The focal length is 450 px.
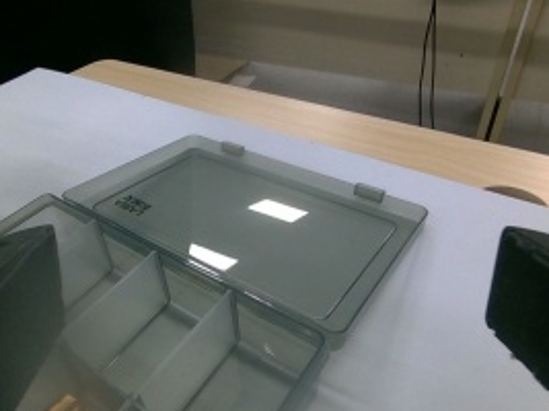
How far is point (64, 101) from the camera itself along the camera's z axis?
46.4 cm

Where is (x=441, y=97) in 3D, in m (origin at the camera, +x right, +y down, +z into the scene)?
(0.522, -0.342, 1.468)

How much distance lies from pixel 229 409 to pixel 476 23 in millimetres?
1379

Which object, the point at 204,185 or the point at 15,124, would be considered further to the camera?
the point at 15,124

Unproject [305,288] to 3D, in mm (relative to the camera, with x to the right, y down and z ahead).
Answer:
(17, 47, 254)

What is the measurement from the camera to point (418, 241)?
0.935ft

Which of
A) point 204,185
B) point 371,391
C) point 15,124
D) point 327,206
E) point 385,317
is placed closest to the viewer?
point 371,391

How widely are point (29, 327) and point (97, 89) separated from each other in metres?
0.463

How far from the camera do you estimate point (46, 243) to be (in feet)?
0.254

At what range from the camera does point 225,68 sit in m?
1.735

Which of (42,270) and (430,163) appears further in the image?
(430,163)

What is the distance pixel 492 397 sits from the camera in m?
0.206

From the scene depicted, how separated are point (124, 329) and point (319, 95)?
1520 mm

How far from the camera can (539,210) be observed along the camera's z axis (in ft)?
1.006

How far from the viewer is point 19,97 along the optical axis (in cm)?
47.7

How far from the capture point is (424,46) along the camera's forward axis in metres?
1.382

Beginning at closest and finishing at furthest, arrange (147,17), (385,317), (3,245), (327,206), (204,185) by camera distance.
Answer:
(3,245)
(385,317)
(327,206)
(204,185)
(147,17)

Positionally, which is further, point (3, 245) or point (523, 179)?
point (523, 179)

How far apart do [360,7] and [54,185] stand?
1.284 meters

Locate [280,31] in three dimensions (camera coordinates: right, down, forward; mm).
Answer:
(18, -598, 1552)

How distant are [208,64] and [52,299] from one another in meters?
1.784

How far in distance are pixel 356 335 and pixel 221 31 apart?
1609mm

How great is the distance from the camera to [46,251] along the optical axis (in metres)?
0.078
